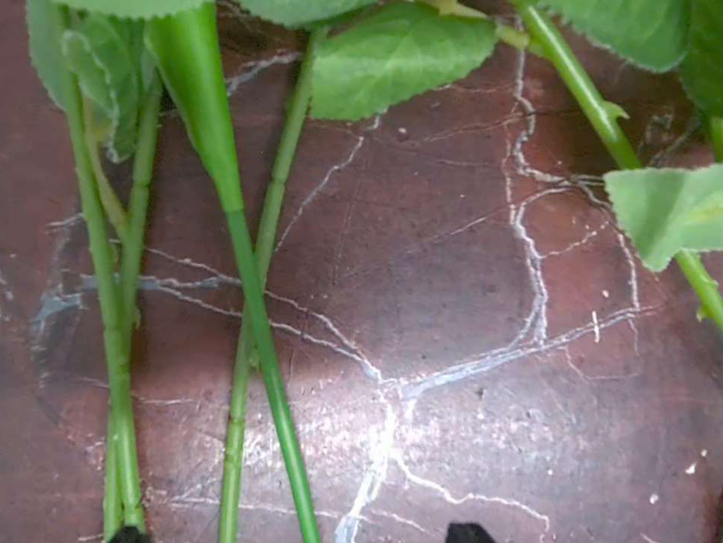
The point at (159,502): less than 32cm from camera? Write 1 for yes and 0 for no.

1

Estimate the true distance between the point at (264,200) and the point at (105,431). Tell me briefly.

It's about 8.1cm.

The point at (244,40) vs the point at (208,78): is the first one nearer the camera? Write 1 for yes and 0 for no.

0

